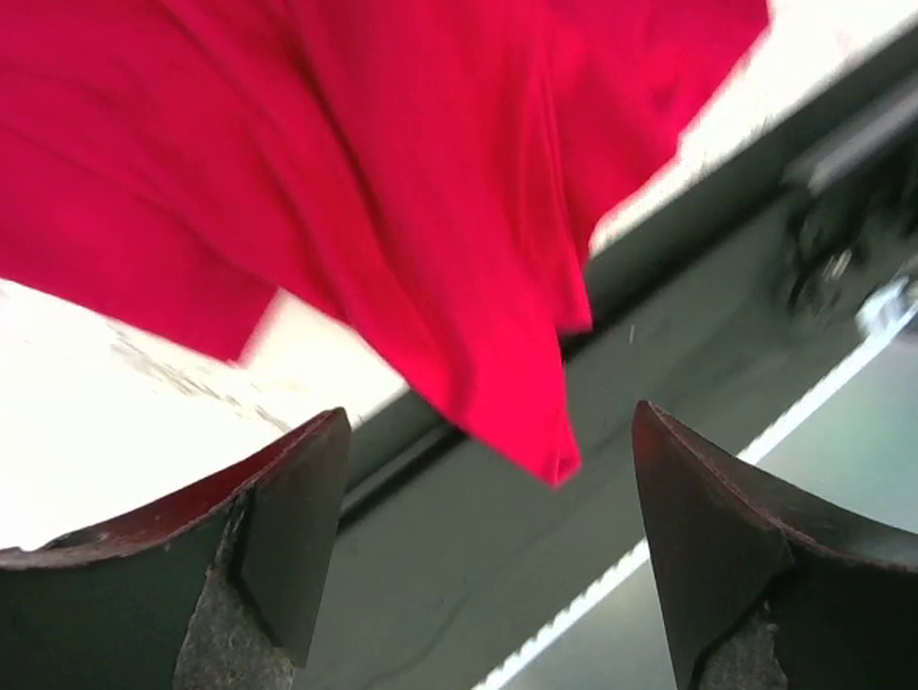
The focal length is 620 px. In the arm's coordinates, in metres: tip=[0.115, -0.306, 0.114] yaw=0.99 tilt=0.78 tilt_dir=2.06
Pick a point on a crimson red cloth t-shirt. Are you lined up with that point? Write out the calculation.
Crimson red cloth t-shirt: pixel (399, 146)
Going straight down, the gripper lands at: (385, 350)
Error right in the image ~ 0.005 m
Error up in the image ~ 0.073 m
Image right, in the arm's axes = (cos(yaw), sin(yaw)) = (cos(0.99), sin(0.99)) = (0.549, 0.836)
Image up, in the arm's axes = (-sin(yaw), cos(yaw)) = (-0.836, 0.549)
Move = error right * image right + error up * image up = 0.005 * (0.549, 0.836) + 0.073 * (-0.836, 0.549) = (-0.058, 0.044) m
New position = tip + move = (0.115, -0.306) + (-0.058, 0.044) = (0.057, -0.262) m
Distance to move = sqrt((-0.058)**2 + 0.044**2) = 0.073 m
Lined up (within 0.02 m)? 0.073 >= 0.02, so no
